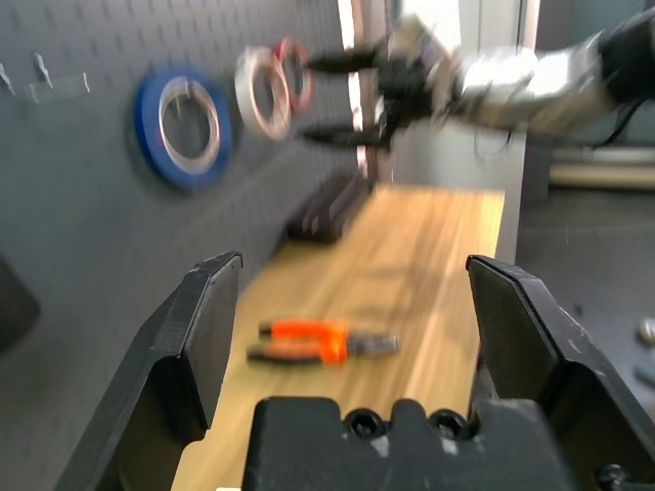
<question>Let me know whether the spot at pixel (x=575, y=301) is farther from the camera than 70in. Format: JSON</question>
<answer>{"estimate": false}</answer>
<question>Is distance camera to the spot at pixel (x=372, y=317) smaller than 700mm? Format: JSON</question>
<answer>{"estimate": true}</answer>
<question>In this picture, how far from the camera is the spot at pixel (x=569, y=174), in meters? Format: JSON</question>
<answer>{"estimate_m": 1.806}</answer>
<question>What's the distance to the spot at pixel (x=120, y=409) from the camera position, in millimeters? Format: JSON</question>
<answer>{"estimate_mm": 69}</answer>
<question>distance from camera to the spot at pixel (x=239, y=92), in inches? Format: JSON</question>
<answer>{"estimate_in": 16.7}</answer>
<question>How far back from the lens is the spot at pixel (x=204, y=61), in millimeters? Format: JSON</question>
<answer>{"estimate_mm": 424}</answer>
